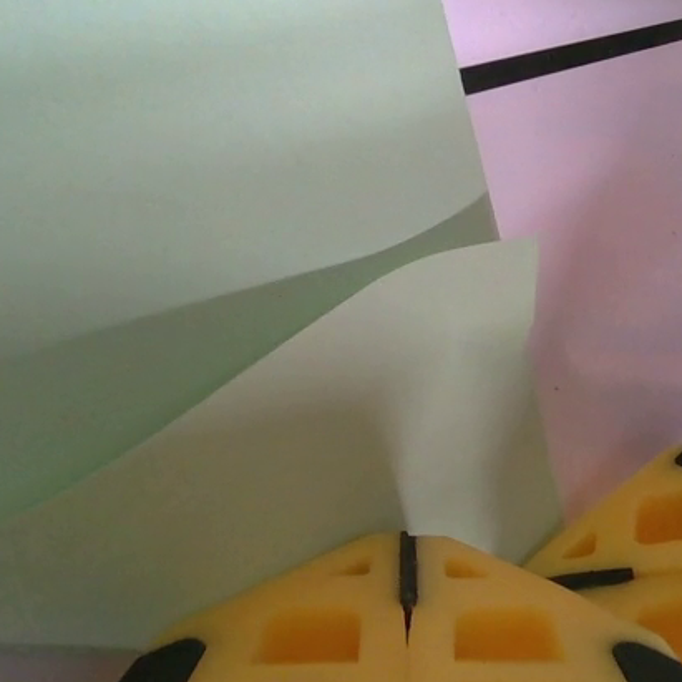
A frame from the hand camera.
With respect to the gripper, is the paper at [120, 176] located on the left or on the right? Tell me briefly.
Confirmed: left.
